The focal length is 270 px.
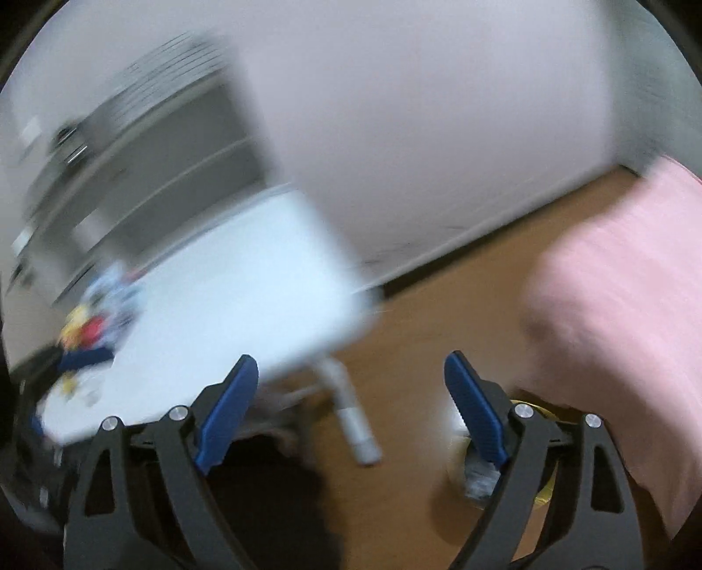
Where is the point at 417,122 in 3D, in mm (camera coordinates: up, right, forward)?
(513, 204, 706)

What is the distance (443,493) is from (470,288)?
0.748 meters

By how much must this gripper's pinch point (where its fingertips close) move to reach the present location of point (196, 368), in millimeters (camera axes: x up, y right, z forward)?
(-40, -147, 86)

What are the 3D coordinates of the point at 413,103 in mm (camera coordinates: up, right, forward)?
(558, 188, 667)

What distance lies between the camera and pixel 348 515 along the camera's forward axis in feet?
1.788

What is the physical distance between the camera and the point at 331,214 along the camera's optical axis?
799 millimetres

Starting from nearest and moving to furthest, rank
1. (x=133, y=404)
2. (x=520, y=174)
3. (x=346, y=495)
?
1. (x=133, y=404)
2. (x=346, y=495)
3. (x=520, y=174)

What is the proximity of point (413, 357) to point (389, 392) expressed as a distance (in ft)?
0.482

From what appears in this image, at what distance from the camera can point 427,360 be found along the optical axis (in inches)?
33.11

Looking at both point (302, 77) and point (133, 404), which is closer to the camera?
point (133, 404)

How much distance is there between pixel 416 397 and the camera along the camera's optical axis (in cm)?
75.8

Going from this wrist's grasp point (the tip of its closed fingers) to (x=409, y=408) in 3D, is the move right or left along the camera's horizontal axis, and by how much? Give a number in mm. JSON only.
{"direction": "right", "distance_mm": 171}

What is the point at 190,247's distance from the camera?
44.2 centimetres

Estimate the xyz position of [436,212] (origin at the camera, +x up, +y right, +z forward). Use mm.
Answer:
(277, 314, 935)

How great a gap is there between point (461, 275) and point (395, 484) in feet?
2.727

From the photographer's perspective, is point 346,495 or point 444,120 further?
point 444,120

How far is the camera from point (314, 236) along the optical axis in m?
0.313

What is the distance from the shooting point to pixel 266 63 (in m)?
0.472

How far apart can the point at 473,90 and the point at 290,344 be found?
39.04 inches

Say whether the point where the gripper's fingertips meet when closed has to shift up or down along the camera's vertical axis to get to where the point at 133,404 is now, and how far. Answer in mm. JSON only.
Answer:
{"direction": "down", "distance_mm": 91}

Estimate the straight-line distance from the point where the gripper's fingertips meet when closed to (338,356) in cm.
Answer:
85.4

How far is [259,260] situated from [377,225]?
2.056 feet

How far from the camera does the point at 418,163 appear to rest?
2.608 feet

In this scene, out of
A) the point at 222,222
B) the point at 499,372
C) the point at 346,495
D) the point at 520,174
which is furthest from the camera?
the point at 520,174

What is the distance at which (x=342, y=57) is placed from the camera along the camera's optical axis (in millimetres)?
527

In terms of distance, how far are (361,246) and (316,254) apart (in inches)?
25.04

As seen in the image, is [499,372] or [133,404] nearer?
[133,404]
